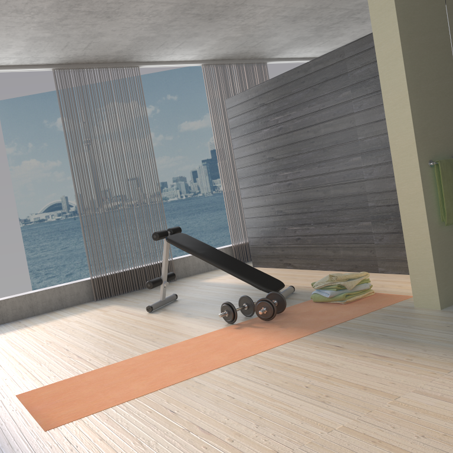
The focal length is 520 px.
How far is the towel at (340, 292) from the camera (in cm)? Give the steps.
Edge pixels: (312, 294), (370, 287)
Physical size: about 47.5 cm
Size in pixels = sqrt((370 - 312)^2 + (294 - 287)^2) = 58 px
Distance from the camera = focal length * physical size / size in pixels = 520 * 47.5 / 58 = 425.9 cm
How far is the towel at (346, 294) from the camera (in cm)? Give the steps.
Edge pixels: (311, 299), (374, 291)
Physical size: about 50.8 cm
Size in pixels = sqrt((374 - 311)^2 + (299 - 291)^2) = 64 px
Distance from the camera = focal length * physical size / size in pixels = 520 * 50.8 / 64 = 412.8 cm
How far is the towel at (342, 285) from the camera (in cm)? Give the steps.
Edge pixels: (313, 287), (370, 281)
Physical size: about 46.5 cm
Size in pixels = sqrt((370 - 313)^2 + (287 - 281)^2) = 57 px
Distance from the camera = focal length * physical size / size in pixels = 520 * 46.5 / 57 = 424.2 cm
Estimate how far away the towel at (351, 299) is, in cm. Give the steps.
Edge pixels: (317, 302), (372, 289)
Physical size: about 45.4 cm
Size in pixels = sqrt((372 - 317)^2 + (302 - 289)^2) = 57 px
Distance from the camera = focal length * physical size / size in pixels = 520 * 45.4 / 57 = 414.2 cm
